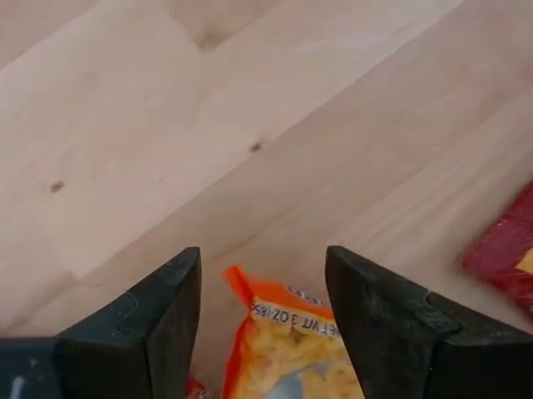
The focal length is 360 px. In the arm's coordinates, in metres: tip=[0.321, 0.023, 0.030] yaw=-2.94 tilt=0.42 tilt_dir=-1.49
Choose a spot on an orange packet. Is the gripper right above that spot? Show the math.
Orange packet: at (285, 344)
Where the gripper would land: (250, 256)
Error right in the image ≈ 0.008 m
Error up in the image ≈ -0.025 m
Image right, in the arm's axes = (cos(yaw), sin(yaw)) = (cos(-2.94), sin(-2.94)) = (-0.980, -0.200)
Image up, in the arm's axes = (-sin(yaw), cos(yaw)) = (0.200, -0.980)
Move = error right × image right + error up × image up = 0.008 × (-0.980, -0.200) + (-0.025) × (0.200, -0.980) = (-0.013, 0.023) m
Goal = tip + move = (0.321, 0.023) + (-0.013, 0.023) = (0.308, 0.046) m
Length of the move = √((-0.013)² + 0.023²) = 0.026 m
Lined up (within 0.02 m)? 0.026 ≥ 0.02, so no
